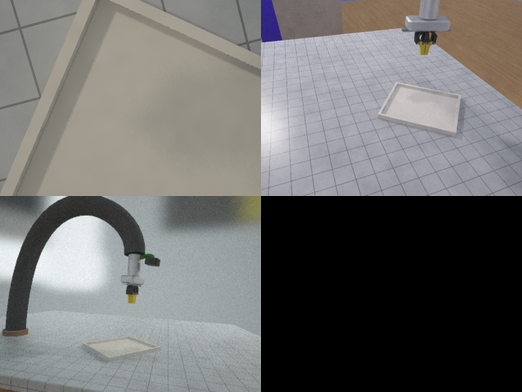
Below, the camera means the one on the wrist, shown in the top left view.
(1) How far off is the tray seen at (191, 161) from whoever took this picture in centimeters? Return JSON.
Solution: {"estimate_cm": 28.2}
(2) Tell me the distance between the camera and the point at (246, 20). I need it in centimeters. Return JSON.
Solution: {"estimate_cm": 27.3}
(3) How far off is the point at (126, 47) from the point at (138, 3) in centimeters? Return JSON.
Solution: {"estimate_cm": 2.6}
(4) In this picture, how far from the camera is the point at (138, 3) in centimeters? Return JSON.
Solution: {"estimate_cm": 26.5}
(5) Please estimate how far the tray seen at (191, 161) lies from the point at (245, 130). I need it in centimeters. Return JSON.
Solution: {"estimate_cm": 3.6}
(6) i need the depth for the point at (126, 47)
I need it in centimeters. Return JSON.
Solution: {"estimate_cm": 27.8}
